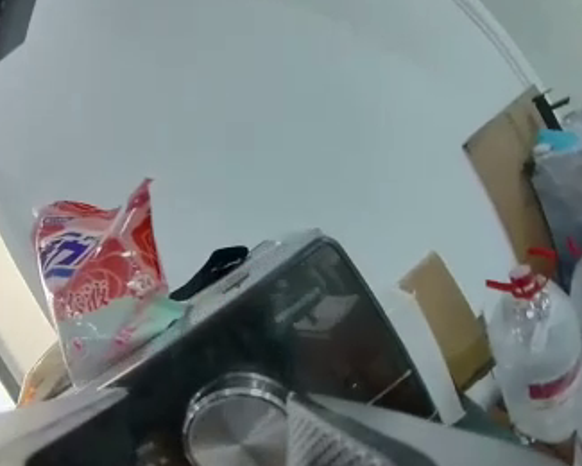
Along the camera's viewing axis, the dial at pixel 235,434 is 11.7 centimeters out.
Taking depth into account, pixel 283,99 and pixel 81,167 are 77.6 centimeters apart.
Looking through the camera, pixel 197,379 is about 13.3 centimeters away.
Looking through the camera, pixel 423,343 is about 73.9 centimeters away.
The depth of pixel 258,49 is 89.5 centimeters.
